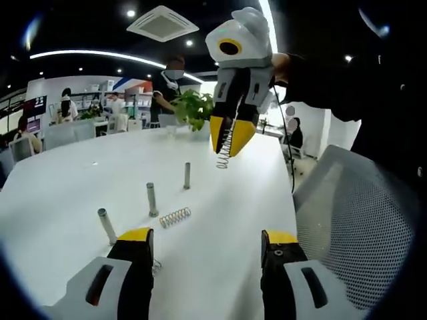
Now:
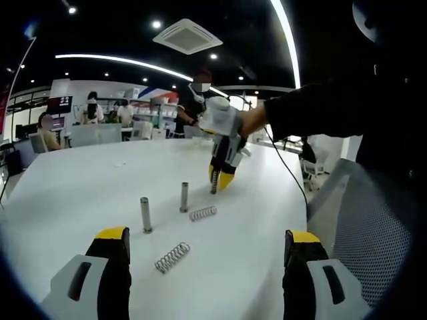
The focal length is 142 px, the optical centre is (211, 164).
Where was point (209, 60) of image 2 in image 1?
[184, 47]
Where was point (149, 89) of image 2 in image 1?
[124, 79]
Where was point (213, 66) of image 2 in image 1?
[188, 53]
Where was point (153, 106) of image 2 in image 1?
[128, 97]
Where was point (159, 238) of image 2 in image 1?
hidden
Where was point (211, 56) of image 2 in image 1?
[186, 42]
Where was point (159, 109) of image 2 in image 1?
[134, 100]
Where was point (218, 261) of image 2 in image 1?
[196, 274]
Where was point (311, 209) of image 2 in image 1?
[299, 198]
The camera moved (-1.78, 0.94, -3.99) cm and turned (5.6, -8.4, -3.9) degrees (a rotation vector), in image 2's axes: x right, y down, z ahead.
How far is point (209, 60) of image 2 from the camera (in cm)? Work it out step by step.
Same point in image 1: (184, 47)
Lens distortion: too large to triangulate
Depth ≈ 306.2 cm
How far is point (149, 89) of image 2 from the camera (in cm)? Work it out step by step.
Same point in image 1: (124, 79)
Lens distortion: too large to triangulate
Depth ≈ 417.4 cm
